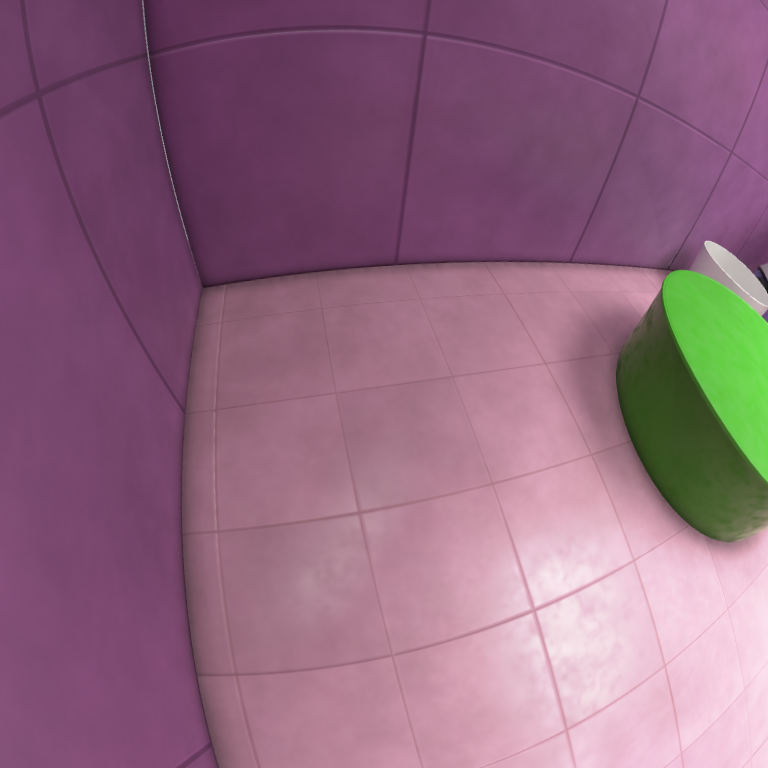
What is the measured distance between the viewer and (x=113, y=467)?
32.3 centimetres

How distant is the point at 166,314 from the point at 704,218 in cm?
164.3

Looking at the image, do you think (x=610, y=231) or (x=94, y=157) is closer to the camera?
(x=94, y=157)

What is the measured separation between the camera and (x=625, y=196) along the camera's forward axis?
789 mm

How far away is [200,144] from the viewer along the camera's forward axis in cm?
51.7

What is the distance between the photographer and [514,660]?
0.402 m

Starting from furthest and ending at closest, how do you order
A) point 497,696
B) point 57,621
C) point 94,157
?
1. point 497,696
2. point 94,157
3. point 57,621

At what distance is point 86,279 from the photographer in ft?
0.969

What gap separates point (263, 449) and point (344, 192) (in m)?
0.527

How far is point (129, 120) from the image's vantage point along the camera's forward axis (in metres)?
0.344

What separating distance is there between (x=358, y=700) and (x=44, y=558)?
16.29 inches

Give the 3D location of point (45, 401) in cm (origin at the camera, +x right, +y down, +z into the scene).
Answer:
(-29.0, 1.5, 22.0)

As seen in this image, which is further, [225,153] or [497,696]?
[225,153]

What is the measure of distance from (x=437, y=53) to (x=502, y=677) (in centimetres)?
101.6

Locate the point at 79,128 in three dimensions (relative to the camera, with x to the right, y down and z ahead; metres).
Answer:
(-0.333, -0.279, 0.232)

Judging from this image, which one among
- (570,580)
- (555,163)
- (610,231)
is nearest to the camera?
(570,580)

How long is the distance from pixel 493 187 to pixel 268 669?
999 mm

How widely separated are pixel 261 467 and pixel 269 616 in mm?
233

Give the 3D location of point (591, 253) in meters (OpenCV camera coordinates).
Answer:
(0.639, -0.402, 0.960)

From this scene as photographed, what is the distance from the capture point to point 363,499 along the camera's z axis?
540 mm

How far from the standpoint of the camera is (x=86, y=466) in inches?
10.64

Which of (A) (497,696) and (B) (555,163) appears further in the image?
(B) (555,163)

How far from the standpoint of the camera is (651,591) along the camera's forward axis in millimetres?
453
